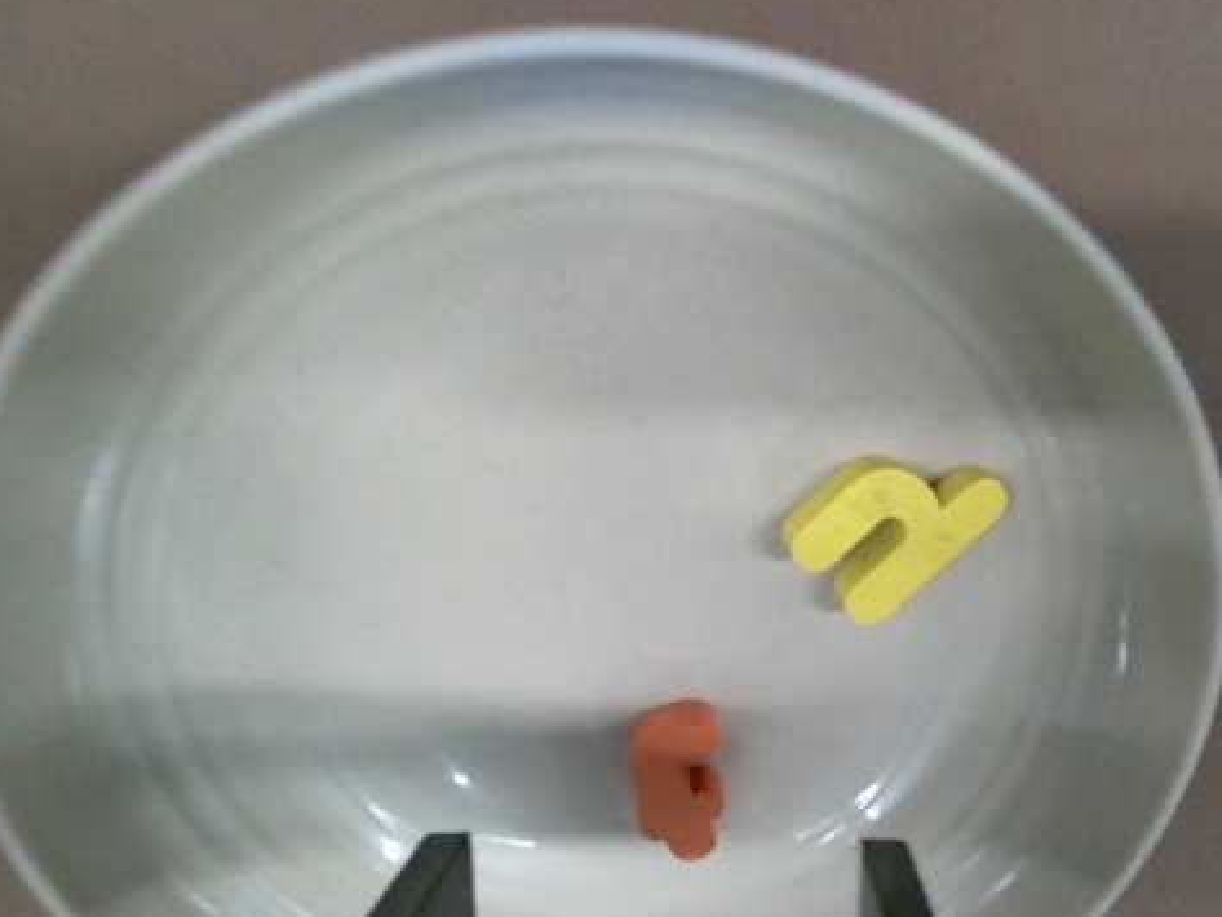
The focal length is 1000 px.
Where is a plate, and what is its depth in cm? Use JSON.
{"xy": [383, 461], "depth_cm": 15.9}
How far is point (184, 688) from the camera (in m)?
0.17
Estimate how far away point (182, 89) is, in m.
0.14
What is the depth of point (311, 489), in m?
0.16
